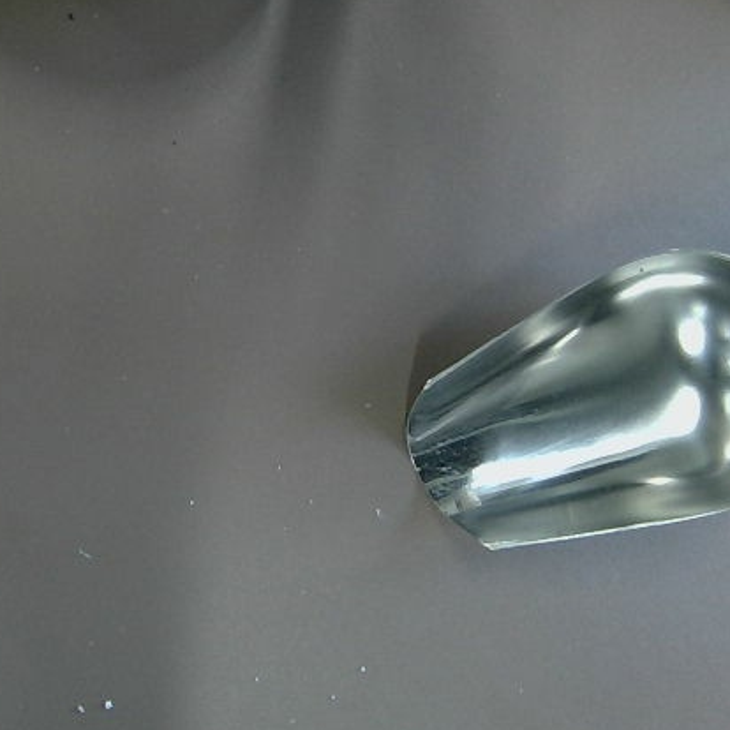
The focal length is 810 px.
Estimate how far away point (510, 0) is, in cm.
33.2
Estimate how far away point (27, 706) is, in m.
0.320
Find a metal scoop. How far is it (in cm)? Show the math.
Pixel: (628, 401)
Endpoints: (611, 273), (652, 525)
Apparent size = √((652 − 611)² + (525 − 273)²) = 255 px
True size ≈ 9.9 cm
Distance from the camera = focal length × true size ÷ apparent size = 810 × 9.9 ÷ 255 = 31.4 cm
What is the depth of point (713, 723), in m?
0.329
